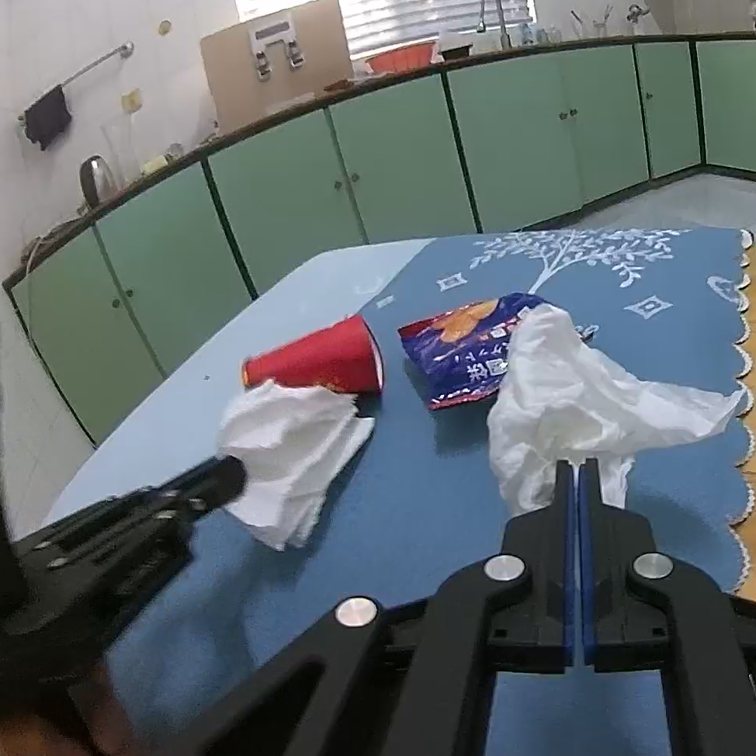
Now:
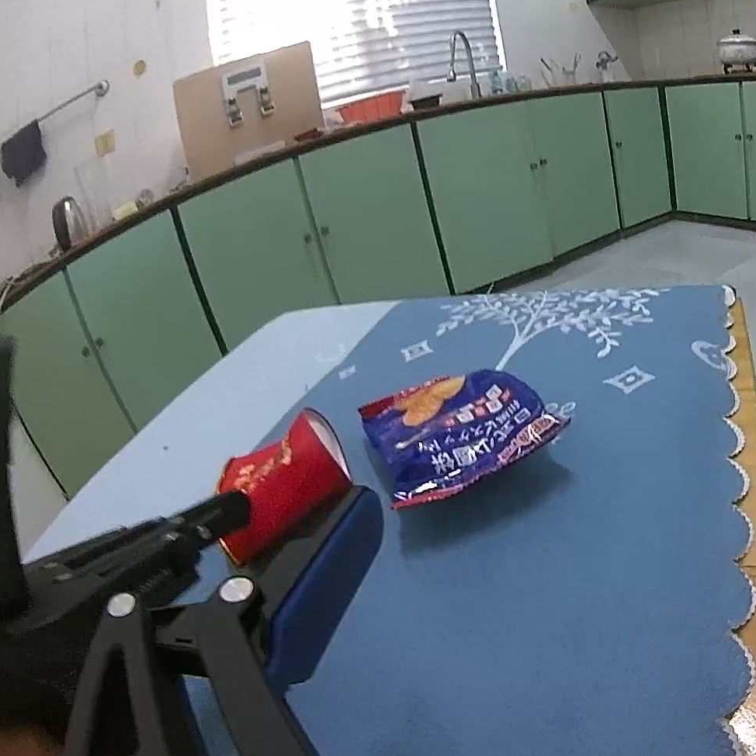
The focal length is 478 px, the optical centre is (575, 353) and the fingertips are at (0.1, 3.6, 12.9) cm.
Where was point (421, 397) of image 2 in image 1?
[458, 317]
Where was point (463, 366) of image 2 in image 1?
[496, 292]
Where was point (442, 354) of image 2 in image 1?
[475, 284]
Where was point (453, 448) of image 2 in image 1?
[487, 359]
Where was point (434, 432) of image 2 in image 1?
[469, 346]
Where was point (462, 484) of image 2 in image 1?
[493, 389]
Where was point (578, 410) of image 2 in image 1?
[601, 332]
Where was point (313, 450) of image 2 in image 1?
[360, 352]
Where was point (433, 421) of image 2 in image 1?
[469, 338]
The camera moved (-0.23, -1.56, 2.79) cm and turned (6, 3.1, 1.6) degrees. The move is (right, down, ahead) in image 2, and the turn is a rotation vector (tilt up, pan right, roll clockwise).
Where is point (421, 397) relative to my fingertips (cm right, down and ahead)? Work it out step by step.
In image 1: (458, 317)
Lens distortion: too large to triangulate
Depth ≈ 27.8 cm
Right of the camera ≈ -9.3 cm
Down from the camera ≈ 2.7 cm
Offset = (right, down, depth) - fingertips = (-9.3, 2.7, 27.8) - (0.1, 3.6, 12.9) = (-9.4, -0.9, 14.9) cm
Between the fingers? no
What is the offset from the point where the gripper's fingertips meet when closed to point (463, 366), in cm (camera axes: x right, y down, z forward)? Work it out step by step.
In image 1: (496, 292)
Lens distortion: too large to triangulate
Depth ≈ 35.1 cm
Right of the camera ≈ -8.4 cm
Down from the camera ≈ 1.0 cm
Offset = (right, down, depth) - fingertips = (-8.4, 1.0, 35.1) - (0.1, 3.6, 12.9) = (-8.5, -2.6, 22.2) cm
Between the fingers? no
